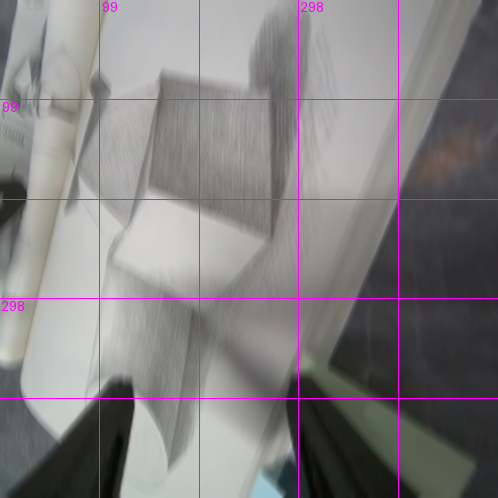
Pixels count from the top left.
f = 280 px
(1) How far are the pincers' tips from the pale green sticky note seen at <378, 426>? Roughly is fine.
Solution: 6 centimeters
